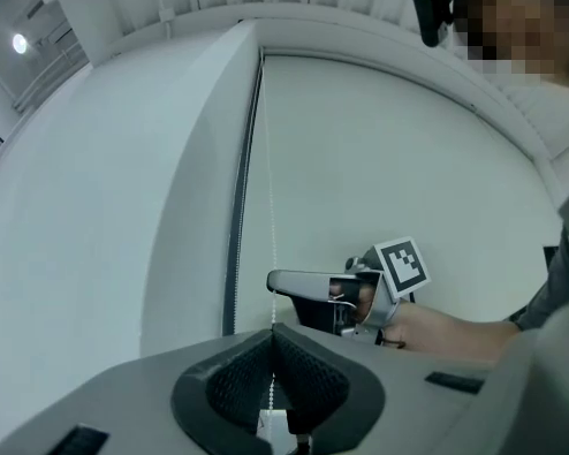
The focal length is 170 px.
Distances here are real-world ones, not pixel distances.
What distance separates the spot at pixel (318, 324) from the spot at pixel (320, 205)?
They're about 25.2 centimetres apart.
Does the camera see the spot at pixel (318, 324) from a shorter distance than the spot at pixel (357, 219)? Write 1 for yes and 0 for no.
1
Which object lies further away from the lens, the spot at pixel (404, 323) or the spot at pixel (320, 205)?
It would be the spot at pixel (320, 205).
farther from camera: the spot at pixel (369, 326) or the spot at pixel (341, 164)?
The spot at pixel (341, 164) sits farther back.
